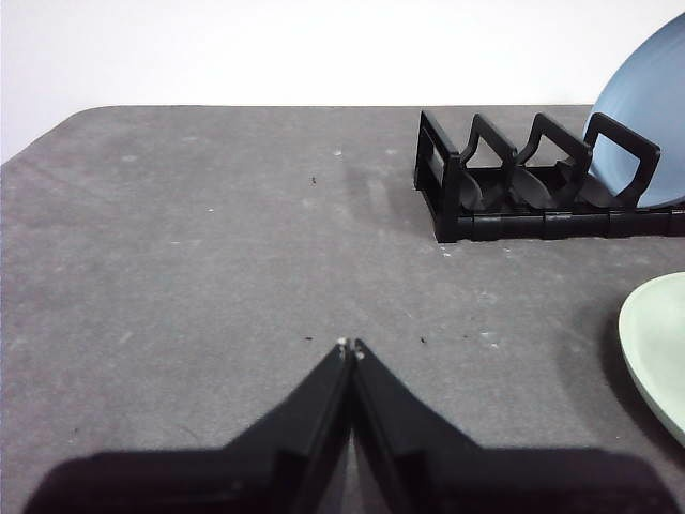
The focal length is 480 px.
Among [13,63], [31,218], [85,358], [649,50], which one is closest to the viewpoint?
[85,358]

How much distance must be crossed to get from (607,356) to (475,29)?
0.556 meters

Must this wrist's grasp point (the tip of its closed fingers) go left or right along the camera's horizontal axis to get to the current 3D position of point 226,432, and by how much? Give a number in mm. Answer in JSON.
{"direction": "left", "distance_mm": 63}

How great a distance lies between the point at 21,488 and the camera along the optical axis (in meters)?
0.222

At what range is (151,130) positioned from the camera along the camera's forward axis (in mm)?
630

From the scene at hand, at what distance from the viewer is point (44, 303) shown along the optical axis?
0.332 meters

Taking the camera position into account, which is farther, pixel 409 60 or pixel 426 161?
pixel 409 60

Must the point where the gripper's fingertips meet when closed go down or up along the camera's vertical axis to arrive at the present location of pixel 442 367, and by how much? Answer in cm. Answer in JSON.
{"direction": "down", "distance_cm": 3.8}

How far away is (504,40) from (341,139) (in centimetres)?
30.4

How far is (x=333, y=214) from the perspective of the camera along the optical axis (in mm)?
445

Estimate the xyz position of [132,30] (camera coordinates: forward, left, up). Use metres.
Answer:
(0.672, 0.300, 0.313)

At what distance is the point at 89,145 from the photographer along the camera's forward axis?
580 mm

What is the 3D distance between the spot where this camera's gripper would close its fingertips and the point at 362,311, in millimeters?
199

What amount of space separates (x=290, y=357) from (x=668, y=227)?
13.62 inches

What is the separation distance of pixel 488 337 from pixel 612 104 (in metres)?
0.329

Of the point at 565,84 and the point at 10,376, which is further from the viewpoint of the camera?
the point at 565,84

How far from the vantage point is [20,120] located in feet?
2.375

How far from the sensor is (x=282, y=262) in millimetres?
377

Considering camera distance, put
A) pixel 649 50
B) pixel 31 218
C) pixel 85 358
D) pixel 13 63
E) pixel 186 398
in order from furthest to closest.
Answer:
pixel 13 63
pixel 649 50
pixel 31 218
pixel 85 358
pixel 186 398

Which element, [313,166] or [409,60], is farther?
[409,60]

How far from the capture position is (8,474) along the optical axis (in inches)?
8.95

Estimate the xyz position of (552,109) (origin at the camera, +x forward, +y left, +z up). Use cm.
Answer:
(73.7, -30.5, 22.4)

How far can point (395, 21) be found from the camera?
0.686 metres

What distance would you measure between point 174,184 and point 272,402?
30.3 centimetres

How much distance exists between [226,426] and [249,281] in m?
0.127

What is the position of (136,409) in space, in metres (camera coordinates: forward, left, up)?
(0.260, 0.114, -0.081)

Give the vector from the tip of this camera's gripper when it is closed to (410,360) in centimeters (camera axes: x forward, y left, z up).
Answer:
(16.0, -3.6, -3.5)
